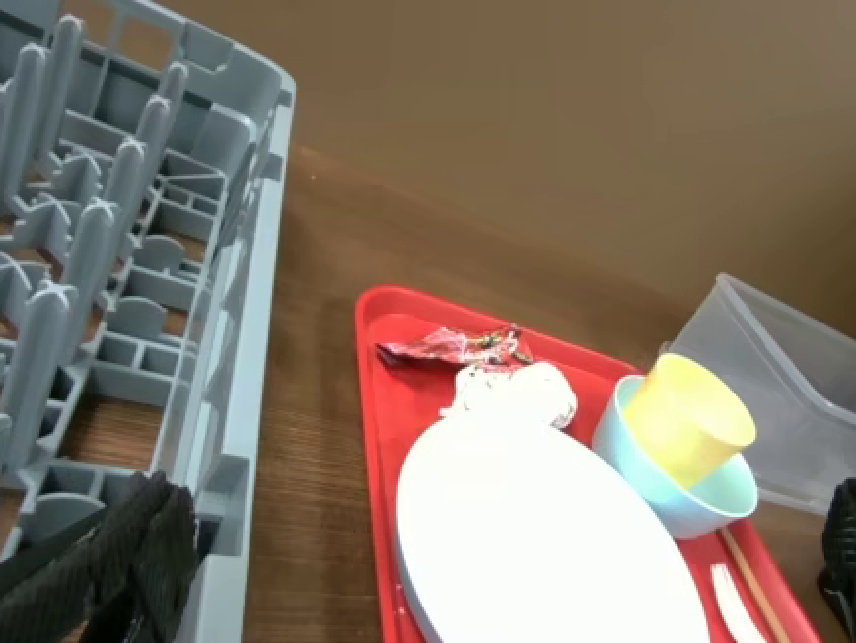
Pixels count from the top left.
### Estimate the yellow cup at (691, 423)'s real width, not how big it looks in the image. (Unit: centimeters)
About 6.7 centimeters

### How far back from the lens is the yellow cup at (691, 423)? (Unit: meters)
About 0.373 meters

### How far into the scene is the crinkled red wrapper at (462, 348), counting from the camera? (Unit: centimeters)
About 43.9 centimeters

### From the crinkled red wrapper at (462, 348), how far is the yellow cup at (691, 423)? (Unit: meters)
About 0.158 meters

